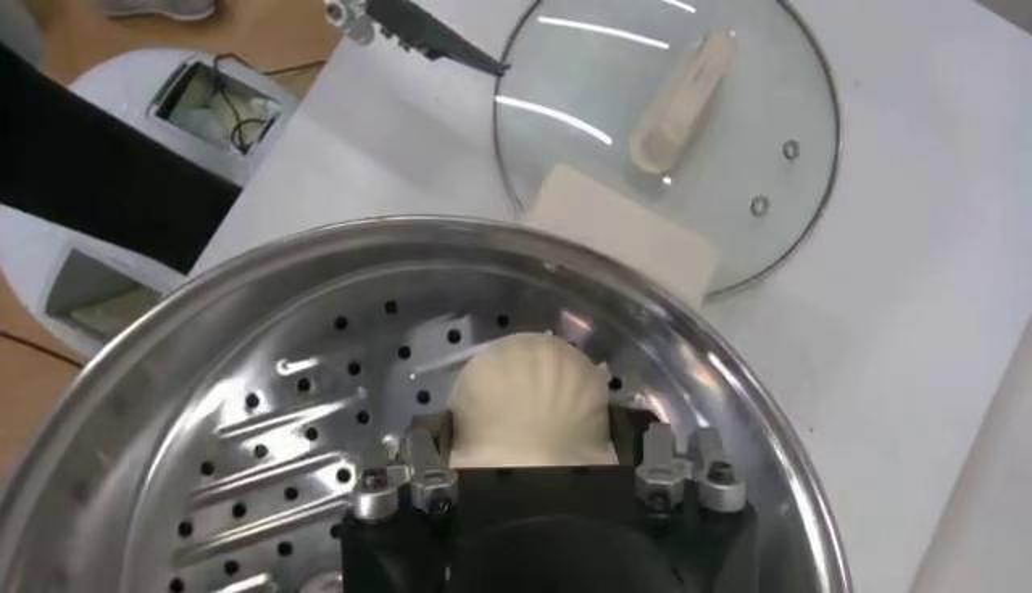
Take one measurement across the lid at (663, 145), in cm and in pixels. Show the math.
Real size ≈ 28.3 cm
Endpoints: (497, 145), (837, 145)
Size in the image = 837 − 497 = 340 px
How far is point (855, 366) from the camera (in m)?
0.421
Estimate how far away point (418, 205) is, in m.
0.409
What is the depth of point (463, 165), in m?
0.415
